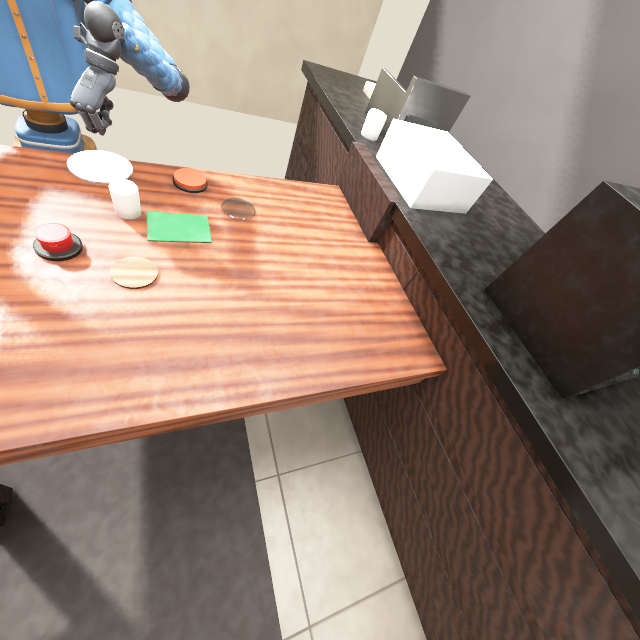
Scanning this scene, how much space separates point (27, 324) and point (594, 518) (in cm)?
125.3

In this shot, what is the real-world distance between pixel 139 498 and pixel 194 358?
78.0cm

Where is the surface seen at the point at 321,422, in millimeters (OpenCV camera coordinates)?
(7, 505, 1533)

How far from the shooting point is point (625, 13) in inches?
44.19

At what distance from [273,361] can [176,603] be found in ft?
3.011

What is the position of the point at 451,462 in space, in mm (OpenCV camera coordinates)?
(422, 457, 997)

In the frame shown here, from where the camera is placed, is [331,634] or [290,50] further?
[290,50]

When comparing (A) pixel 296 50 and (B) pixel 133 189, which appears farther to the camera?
(A) pixel 296 50

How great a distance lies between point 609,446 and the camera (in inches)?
29.07

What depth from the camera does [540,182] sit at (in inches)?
55.82

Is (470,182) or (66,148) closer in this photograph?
(470,182)

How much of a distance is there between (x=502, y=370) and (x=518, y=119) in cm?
138.3

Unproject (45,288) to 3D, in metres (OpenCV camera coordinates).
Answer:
(-0.649, -0.075, 0.735)

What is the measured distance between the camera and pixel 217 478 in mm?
1257

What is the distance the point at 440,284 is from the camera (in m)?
0.948

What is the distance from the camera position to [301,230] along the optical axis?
1.159 m

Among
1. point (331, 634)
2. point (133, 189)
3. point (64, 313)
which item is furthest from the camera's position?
point (331, 634)

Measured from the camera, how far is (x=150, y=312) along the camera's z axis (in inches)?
30.80

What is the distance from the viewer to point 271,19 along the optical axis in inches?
103.92

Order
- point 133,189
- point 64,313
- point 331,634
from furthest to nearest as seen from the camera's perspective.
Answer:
point 331,634, point 133,189, point 64,313

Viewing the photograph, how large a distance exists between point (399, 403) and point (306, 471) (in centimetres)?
53.6

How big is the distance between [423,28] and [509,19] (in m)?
0.683

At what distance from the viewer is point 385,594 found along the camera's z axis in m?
1.211
